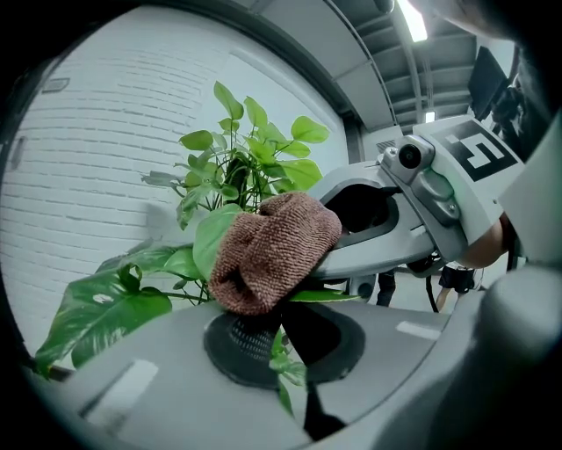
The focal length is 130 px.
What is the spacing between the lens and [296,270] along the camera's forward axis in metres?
0.066

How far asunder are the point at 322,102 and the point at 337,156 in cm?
96.5

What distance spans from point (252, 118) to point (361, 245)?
21.09 inches

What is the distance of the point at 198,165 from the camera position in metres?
0.423

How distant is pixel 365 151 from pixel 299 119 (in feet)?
8.623

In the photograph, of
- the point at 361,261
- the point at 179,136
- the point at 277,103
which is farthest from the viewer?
the point at 277,103

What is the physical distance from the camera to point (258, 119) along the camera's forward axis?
1.287 feet

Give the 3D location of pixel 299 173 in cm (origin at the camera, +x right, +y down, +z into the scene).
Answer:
(3.7, -10.8, 27.9)

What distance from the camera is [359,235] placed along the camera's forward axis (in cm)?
9.7

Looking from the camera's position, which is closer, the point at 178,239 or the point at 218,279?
the point at 218,279

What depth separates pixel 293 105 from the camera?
1169 mm

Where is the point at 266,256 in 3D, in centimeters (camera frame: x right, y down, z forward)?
(-0.7, 1.6, 6.1)

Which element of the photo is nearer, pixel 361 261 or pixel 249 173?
pixel 361 261

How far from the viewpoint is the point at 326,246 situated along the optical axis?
3.49 inches

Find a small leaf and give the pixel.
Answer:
[283,360]

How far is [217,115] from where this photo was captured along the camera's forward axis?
0.664 metres

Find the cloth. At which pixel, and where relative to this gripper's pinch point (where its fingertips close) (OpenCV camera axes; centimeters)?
(273,251), offset (-1.2, -4.0, -4.8)

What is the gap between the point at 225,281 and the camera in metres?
0.062

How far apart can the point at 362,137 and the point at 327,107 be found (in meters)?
1.007
